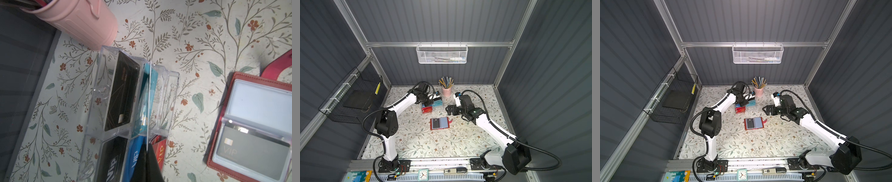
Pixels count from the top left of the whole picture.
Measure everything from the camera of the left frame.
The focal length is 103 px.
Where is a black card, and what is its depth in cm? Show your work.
Pixel: (253, 151)
Edges: (247, 168), (258, 133)
Size in pixels = √((258 - 247)² + (168 - 133)²) = 37 px
Real size ≈ 5.4 cm
Depth = focal length × real size / size in pixels = 103 × 5.4 / 37 = 15.0 cm
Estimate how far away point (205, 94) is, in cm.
18.4
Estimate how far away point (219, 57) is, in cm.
18.2
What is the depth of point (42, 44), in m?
0.273
